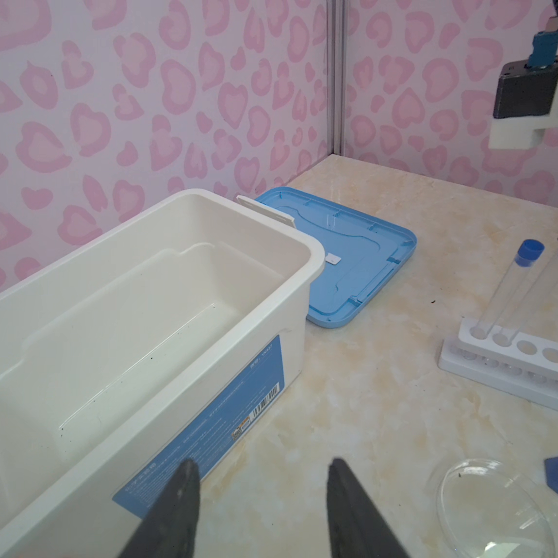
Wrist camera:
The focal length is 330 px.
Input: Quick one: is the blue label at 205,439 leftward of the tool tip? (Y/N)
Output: Y
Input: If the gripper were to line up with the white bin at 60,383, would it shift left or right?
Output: left
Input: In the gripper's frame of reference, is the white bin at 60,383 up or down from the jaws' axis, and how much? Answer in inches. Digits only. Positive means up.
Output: -7.1
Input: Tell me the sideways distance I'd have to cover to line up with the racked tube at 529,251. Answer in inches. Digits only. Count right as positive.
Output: 9.1
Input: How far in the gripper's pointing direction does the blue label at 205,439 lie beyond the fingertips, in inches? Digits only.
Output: 5.8
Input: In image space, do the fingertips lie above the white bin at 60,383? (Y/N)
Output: N
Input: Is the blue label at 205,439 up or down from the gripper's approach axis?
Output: down
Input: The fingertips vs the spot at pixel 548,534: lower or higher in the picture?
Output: higher
